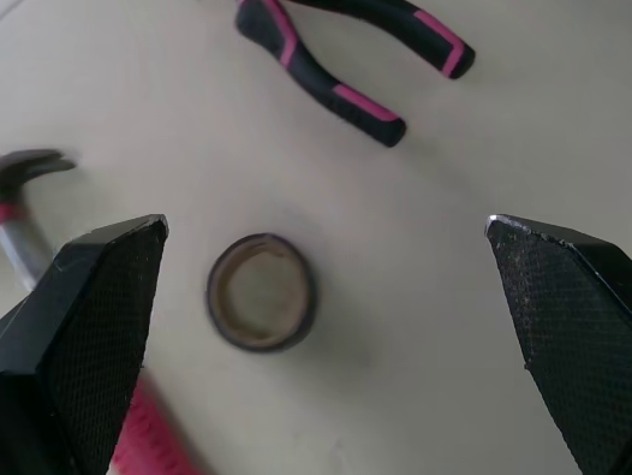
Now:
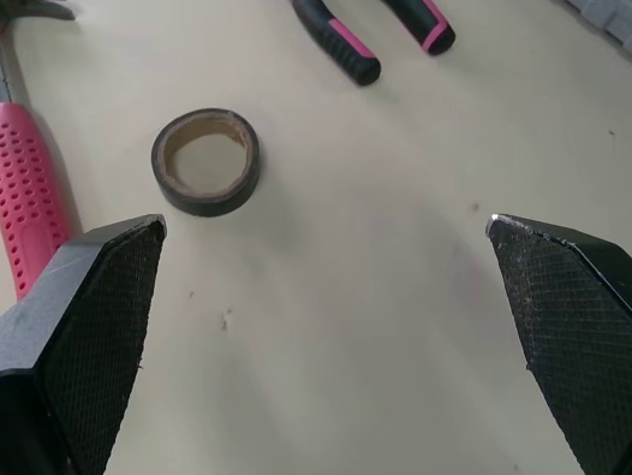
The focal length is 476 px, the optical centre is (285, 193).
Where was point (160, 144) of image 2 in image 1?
[211, 295]
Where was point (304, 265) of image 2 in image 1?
[395, 379]
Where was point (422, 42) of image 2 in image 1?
[441, 68]
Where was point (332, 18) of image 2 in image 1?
[337, 84]
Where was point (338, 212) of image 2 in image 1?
[411, 307]
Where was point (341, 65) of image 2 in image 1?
[363, 131]
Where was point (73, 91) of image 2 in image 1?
hidden
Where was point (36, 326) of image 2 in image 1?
on the gripper
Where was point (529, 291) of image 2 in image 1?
on the gripper
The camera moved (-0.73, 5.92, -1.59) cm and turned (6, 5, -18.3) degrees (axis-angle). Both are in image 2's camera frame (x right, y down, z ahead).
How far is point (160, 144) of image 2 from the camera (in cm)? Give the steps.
Match in image 1: (211, 295)
Lens distortion: small
Corrected for the turn = (211, 295) rotated by (-6, -5, 18.3) degrees = (128, 313)
Parallax in y = 313 - 144 = 169 px
Pixels from centre = 313 - 193 = 120 px
Depth = (focal length · move down - pixels from centre · move ahead) / parallax = (476 · 5.92 - 120 · (-1.59)) / 169 = (2817.92 - (-190.8)) / 169 = 3008.72 / 169 = 17.8 cm
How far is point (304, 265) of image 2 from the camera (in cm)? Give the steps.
Match in image 1: (395, 379)
Lens distortion: small
Corrected for the turn = (395, 379) rotated by (-6, -5, 18.3) degrees = (283, 456)
Parallax in y = 456 - 265 = 191 px
Pixels from centre = 456 - 193 = 263 px
Depth = (focal length · move down - pixels from centre · move ahead) / parallax = (476 · 5.92 - 263 · (-1.59)) / 191 = (2817.92 - (-418.17)) / 191 = 3236.09 / 191 = 16.9 cm
